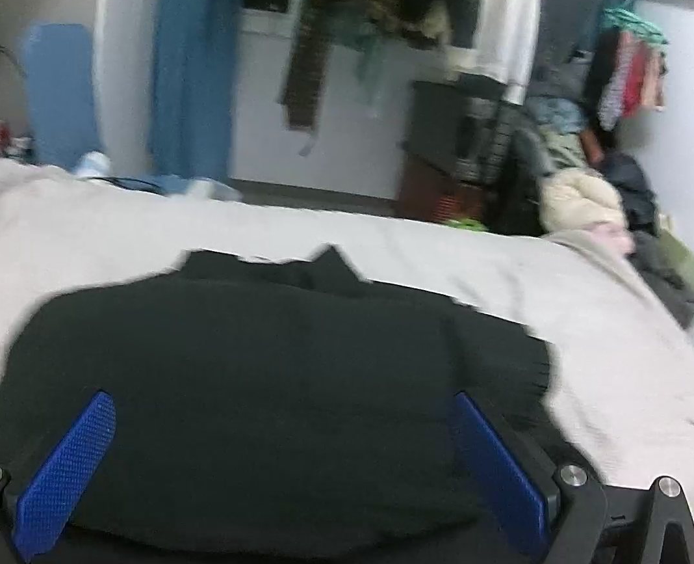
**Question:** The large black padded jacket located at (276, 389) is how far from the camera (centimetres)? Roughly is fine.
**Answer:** Roughly 24 cm.

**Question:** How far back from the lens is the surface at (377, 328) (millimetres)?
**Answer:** It's roughly 289 mm from the lens.

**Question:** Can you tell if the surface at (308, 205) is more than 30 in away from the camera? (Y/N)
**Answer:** Y

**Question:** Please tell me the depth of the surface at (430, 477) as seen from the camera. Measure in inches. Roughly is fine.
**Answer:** Roughly 9 in.

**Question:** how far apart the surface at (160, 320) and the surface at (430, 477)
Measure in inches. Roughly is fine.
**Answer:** Roughly 8 in in a straight line.

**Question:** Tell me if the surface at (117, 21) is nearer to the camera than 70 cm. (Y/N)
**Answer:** N

